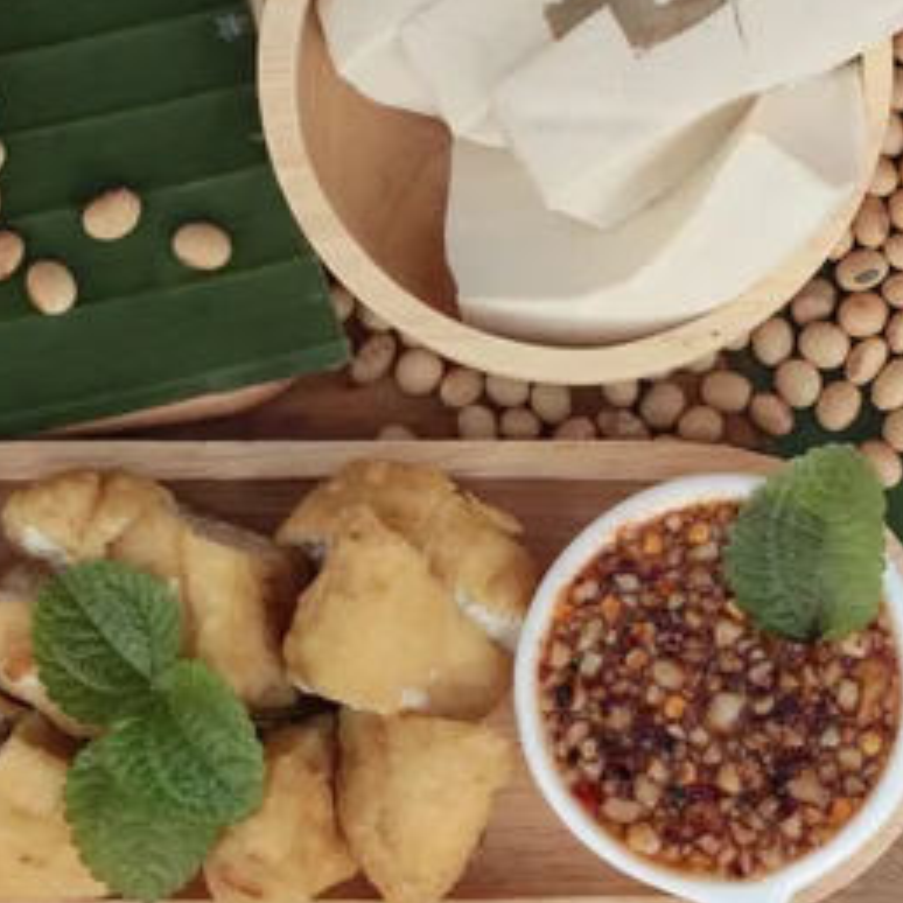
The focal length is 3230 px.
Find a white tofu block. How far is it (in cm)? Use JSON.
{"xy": [663, 239], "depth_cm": 53.6}
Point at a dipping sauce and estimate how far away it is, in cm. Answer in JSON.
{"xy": [708, 708], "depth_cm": 55.4}
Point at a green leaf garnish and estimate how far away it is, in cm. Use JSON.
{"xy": [148, 733], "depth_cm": 53.8}
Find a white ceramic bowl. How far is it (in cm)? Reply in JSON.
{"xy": [785, 883], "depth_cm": 54.3}
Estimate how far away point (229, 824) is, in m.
0.547
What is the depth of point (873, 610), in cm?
53.8
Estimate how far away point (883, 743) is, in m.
0.550
